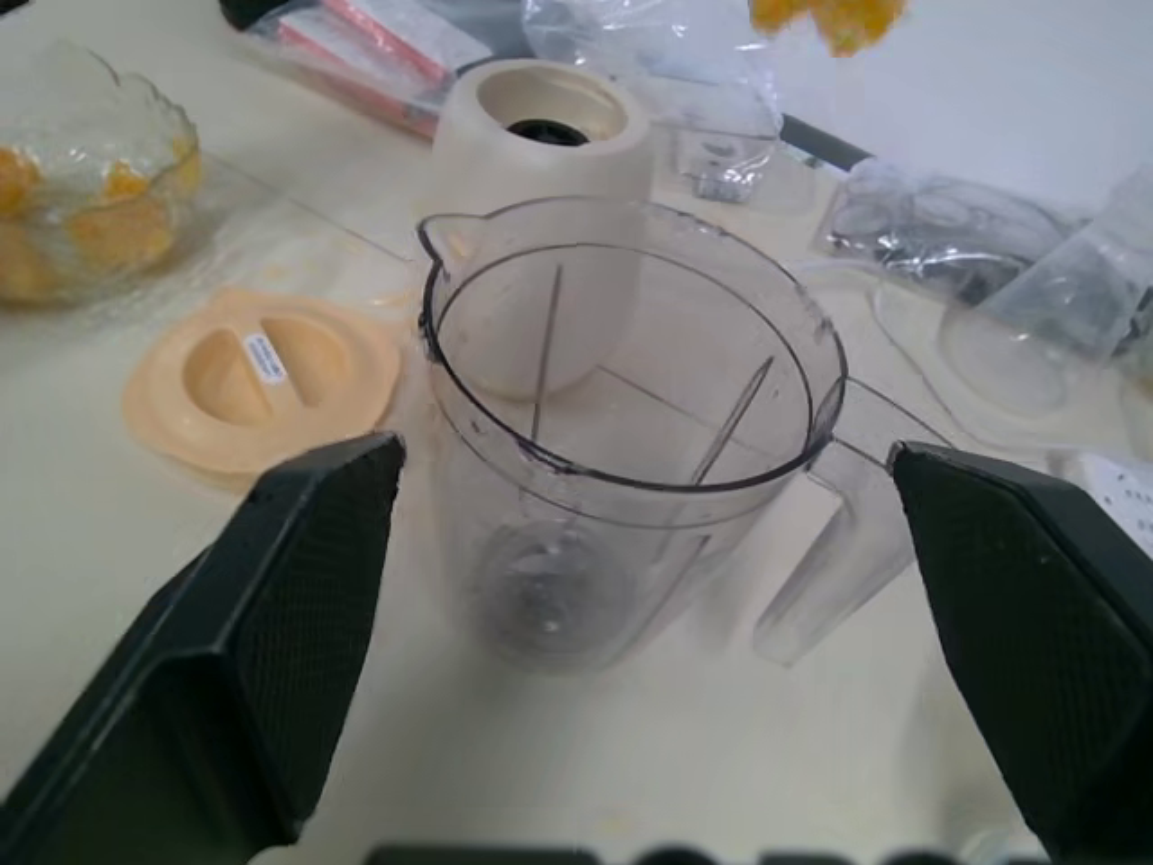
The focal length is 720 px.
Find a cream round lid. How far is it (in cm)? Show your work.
Location: (258, 379)
Opposite edges: (135, 371), (389, 400)
Size in the image = √((389 - 135)² + (400 - 371)²) = 256 px
True size ≈ 12.1 cm
Distance from the camera = focal length · true size / size in the image = 720 · 12.1 / 256 = 34.0 cm
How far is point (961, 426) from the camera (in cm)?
46.9
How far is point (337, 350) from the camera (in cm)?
37.7
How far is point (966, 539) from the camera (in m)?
0.082
